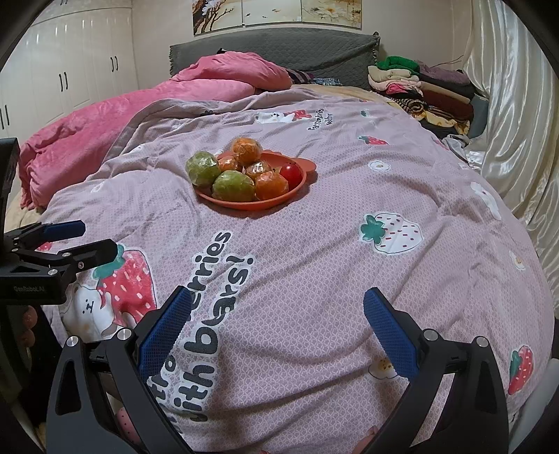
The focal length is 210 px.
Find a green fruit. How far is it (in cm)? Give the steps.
Position in the image: (231, 186)
Edges: (213, 185), (254, 187)
Size in the image = sqrt((254 - 213)^2 + (187 - 185)^2) = 41 px
Actual size ≈ 4.8 cm
Distance from the camera = focal length * actual size / size in the image = 210 * 4.8 / 41 = 24.6 cm
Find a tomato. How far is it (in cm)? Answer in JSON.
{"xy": [290, 172], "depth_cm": 25.9}
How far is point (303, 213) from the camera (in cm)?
22.5
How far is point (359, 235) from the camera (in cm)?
19.6
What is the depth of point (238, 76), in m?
0.801
